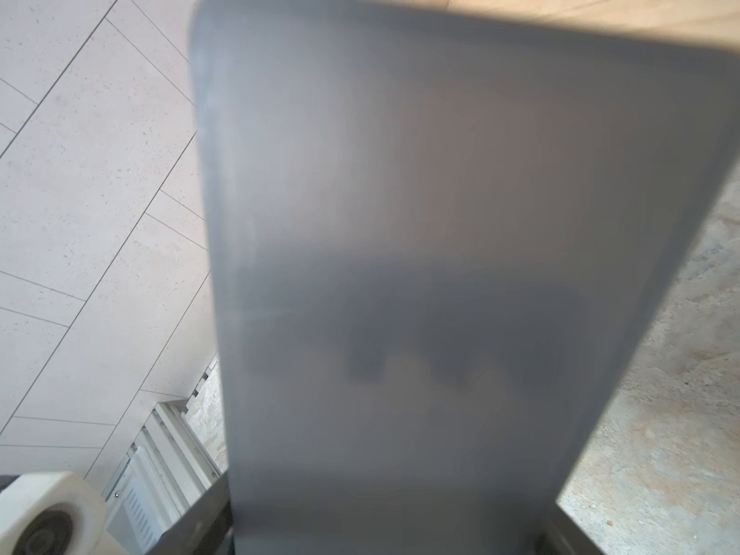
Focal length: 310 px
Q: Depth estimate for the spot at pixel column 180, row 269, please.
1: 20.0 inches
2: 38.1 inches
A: 1
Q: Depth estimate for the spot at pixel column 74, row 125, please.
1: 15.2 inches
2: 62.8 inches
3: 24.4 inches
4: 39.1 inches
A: 1
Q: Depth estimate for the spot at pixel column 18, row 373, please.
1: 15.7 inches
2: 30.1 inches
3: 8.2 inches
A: 1
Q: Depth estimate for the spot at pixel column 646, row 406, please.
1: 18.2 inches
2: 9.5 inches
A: 2
